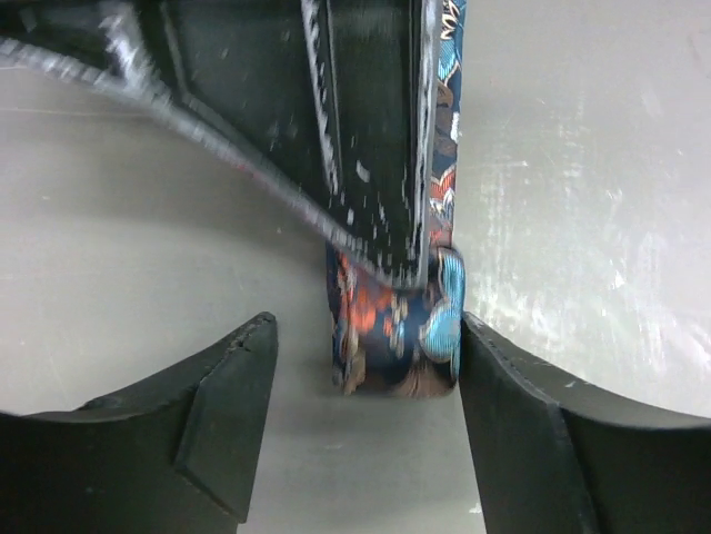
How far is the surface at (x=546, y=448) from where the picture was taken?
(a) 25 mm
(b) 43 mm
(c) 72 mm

(c) 72 mm

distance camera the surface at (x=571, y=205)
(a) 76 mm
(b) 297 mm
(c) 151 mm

(c) 151 mm

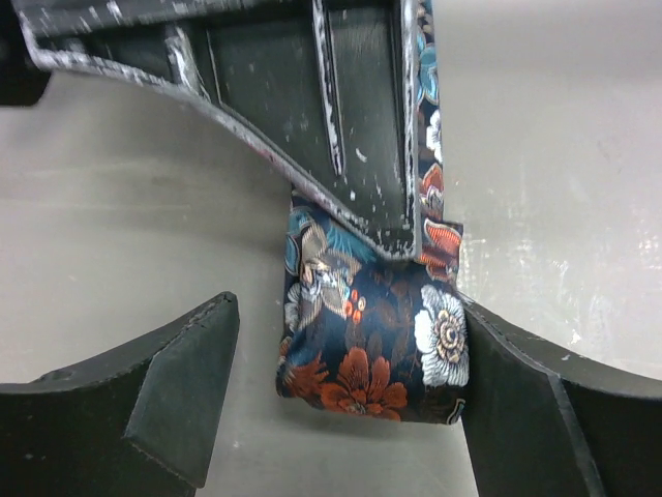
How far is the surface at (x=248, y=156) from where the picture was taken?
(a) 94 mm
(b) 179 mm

(b) 179 mm

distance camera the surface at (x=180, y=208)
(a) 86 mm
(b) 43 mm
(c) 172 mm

(c) 172 mm

